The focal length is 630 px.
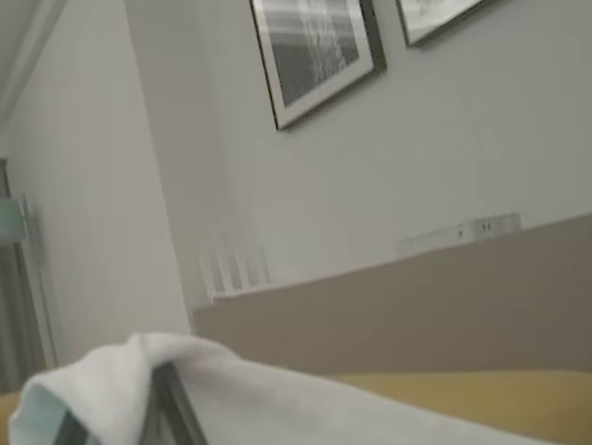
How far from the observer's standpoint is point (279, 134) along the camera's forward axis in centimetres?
202.2

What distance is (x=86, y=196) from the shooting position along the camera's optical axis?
2.63 meters

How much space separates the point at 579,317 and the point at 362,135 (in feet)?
2.75

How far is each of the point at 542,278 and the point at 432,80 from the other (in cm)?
64.3

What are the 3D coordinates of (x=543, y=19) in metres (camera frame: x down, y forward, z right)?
(-0.370, 1.390, 0.447)

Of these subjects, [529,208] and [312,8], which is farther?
[312,8]

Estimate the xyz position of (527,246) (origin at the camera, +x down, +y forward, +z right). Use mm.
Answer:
(44, 1119, 354)

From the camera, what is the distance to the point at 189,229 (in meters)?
2.08

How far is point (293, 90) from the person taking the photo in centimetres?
190.7

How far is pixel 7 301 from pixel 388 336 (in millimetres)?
2815

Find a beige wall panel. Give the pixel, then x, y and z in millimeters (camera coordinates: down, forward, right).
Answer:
[588,279], at (90, 1046, 417)

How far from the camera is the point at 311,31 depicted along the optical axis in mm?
1831

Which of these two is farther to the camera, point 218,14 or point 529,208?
point 218,14

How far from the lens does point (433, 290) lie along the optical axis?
126.2cm

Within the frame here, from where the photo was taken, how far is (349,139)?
180.5cm

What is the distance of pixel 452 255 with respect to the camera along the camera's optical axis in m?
1.23

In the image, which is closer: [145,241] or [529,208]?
[529,208]

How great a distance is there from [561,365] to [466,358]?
16.9 cm
